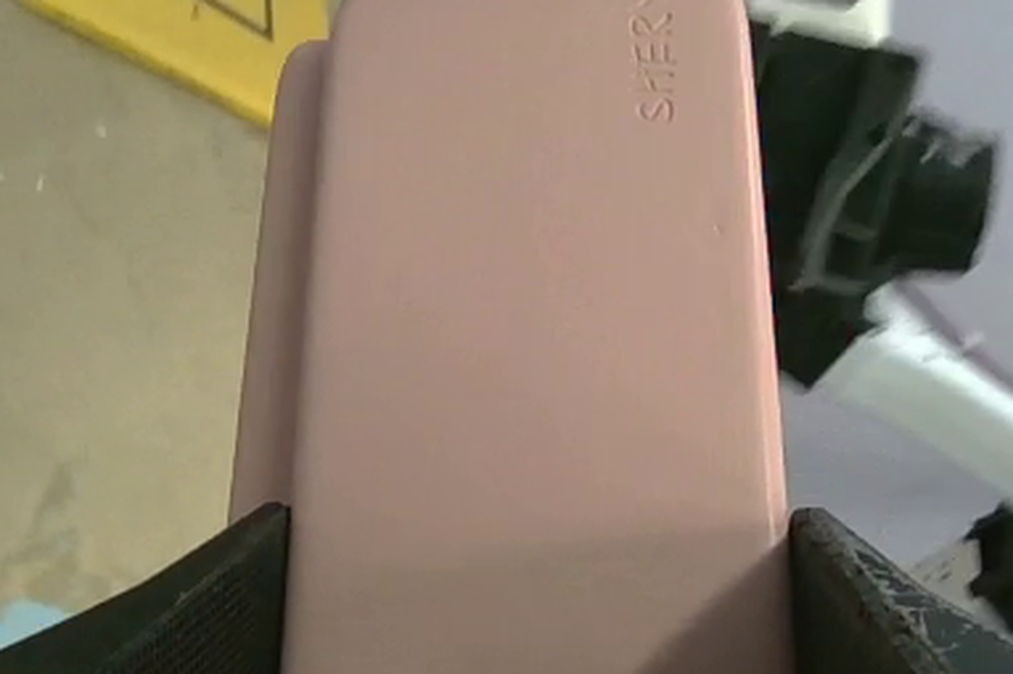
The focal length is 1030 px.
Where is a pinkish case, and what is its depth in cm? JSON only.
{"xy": [514, 403], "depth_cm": 14.3}
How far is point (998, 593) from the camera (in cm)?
63.1
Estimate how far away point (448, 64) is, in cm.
16.1
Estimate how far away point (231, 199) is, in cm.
61.2
